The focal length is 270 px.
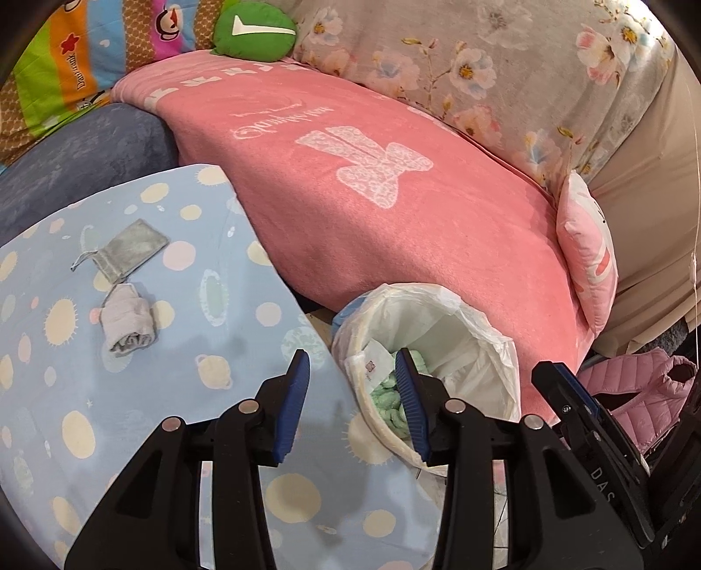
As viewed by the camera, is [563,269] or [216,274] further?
[563,269]

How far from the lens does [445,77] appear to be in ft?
2.180

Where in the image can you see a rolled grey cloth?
(129, 324)

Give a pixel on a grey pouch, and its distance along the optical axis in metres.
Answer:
[127, 250], 0.255 metres

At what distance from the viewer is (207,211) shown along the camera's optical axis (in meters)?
0.344

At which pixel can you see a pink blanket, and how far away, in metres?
(373, 184), 0.421 metres

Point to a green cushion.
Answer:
(252, 32)

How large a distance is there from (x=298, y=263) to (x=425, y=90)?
2.543ft

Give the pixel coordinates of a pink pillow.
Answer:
[587,250]

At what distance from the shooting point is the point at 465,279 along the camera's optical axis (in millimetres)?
375

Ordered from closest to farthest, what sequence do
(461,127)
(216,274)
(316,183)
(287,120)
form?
(216,274) < (316,183) < (287,120) < (461,127)

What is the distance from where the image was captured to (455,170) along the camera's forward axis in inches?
22.91

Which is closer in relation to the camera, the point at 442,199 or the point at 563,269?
the point at 442,199

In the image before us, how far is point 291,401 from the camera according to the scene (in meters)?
0.090

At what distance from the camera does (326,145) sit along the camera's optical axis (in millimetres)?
453

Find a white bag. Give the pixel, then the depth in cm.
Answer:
[477,333], 35.5 cm

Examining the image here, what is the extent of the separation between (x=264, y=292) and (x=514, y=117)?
0.898 meters

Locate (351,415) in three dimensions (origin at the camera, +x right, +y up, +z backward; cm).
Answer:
(0.0, -13.5, -25.7)

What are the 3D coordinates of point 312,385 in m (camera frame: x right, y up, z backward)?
(-0.040, -0.104, -0.264)

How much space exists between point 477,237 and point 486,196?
190mm

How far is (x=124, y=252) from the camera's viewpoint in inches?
9.89

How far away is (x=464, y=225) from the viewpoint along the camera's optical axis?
0.455 m

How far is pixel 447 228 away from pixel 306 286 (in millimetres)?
277
